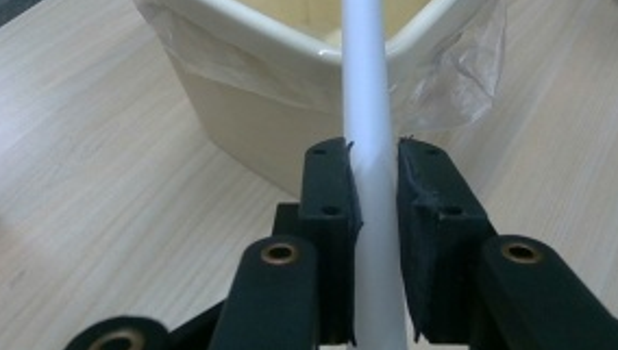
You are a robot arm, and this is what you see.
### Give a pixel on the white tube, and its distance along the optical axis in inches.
(368,92), 4.9 inches

